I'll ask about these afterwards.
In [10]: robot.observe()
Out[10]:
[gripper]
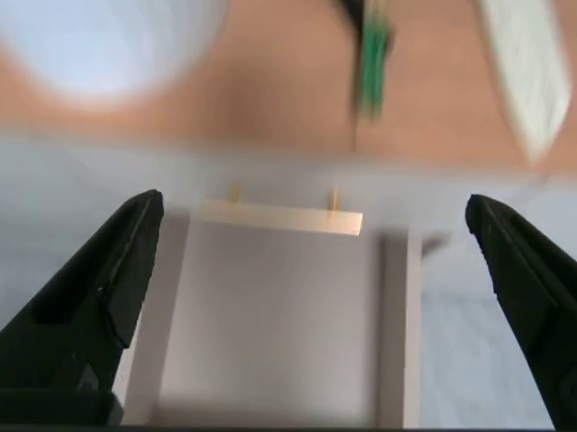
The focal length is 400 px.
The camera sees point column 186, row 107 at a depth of 267mm.
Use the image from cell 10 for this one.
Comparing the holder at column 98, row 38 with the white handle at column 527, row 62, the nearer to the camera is the holder.
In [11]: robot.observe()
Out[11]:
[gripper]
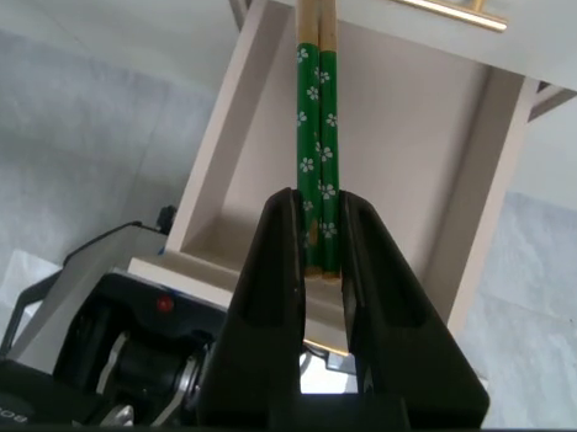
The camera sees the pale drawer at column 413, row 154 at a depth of 600mm.
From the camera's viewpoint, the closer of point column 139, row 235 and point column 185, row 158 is point column 139, row 235.
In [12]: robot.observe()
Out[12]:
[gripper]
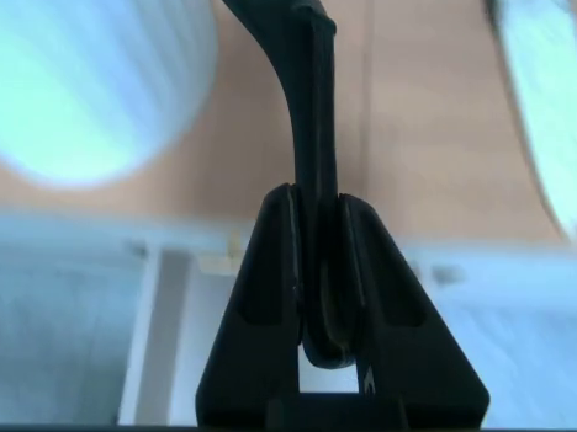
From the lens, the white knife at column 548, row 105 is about 255mm away.
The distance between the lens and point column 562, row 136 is 251mm.
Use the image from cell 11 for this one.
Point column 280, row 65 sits 619mm from the camera.
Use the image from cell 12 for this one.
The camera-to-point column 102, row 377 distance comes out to 959mm.
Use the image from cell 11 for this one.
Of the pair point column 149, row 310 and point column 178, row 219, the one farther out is point column 149, row 310.
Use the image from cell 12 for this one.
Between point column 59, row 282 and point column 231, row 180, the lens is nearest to point column 231, row 180.
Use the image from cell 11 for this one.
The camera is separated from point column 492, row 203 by 442mm.
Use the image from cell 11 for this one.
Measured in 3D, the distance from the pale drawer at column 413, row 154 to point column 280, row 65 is 243mm.
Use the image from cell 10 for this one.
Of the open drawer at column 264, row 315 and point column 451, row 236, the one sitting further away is the open drawer at column 264, row 315.
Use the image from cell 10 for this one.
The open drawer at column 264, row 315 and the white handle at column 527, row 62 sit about 474mm from each other.
